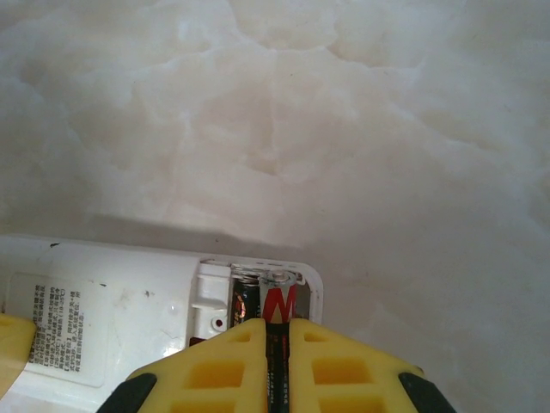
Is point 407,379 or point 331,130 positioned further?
point 331,130

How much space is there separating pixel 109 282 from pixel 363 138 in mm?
90

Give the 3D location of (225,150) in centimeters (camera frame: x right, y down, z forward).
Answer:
(-1.7, -2.1, 11.6)

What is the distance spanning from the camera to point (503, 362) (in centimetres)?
9.2

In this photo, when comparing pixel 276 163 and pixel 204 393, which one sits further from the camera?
pixel 276 163

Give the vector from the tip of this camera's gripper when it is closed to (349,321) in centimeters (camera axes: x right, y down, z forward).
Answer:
(2.2, -0.2, 0.9)

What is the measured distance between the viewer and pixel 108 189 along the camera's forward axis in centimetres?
12.6

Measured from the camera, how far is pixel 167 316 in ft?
0.319

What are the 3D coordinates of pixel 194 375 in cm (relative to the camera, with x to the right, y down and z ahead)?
(-1.7, 3.4, 6.9)

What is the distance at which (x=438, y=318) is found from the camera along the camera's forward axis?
96mm

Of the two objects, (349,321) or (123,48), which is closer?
(349,321)

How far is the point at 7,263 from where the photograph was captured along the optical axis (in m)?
0.114

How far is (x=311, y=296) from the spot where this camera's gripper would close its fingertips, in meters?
0.016

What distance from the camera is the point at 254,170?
0.113 meters

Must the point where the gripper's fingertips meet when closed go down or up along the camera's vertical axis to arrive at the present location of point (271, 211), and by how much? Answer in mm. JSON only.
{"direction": "up", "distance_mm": 35}

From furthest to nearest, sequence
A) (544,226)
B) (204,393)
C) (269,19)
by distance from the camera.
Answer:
(269,19) → (544,226) → (204,393)

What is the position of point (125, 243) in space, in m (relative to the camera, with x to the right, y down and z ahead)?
(-0.054, 0.012, 0.122)

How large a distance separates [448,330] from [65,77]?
0.540ft

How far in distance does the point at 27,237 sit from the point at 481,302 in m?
0.162

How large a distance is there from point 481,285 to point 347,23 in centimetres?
9.0

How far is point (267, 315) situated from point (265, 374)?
0.029 metres

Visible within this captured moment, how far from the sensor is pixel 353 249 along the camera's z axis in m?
0.103

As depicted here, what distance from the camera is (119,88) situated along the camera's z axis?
0.421ft

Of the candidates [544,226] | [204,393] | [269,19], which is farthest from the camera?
[269,19]

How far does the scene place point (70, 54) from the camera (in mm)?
135

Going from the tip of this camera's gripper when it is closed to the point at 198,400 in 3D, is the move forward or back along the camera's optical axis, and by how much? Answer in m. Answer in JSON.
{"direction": "back", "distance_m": 0.036}

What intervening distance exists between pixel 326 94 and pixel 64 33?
11.2 centimetres
